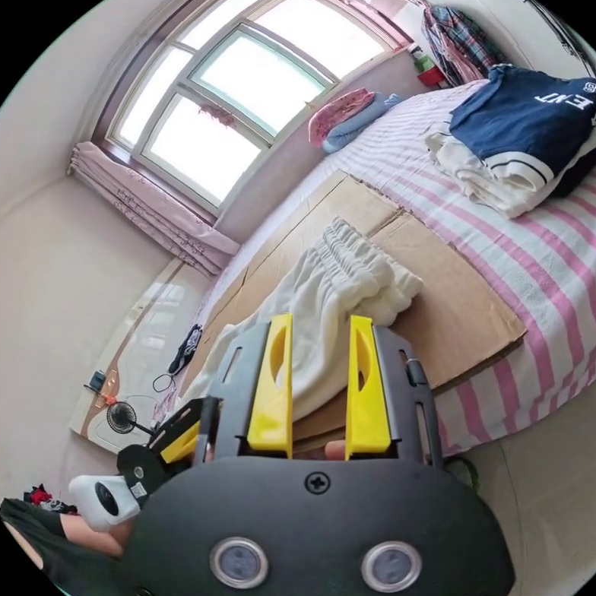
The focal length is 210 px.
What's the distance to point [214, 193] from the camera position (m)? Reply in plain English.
Along the camera's viewing axis, point [214, 193] is 3.814 m out.
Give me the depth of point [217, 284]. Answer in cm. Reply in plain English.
The camera is separated from point [217, 284] by 316.3 cm.
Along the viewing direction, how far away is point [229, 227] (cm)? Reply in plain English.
The range from the camera to point [229, 227] is 372.4 cm.
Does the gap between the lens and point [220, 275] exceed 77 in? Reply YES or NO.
YES
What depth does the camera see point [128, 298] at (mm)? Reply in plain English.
Measured from the camera, point [128, 298] is 2614 mm away.
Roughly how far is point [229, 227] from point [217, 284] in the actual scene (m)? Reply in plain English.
The actual distance between point [229, 227] and point [217, 284] is close to 1.207 m.
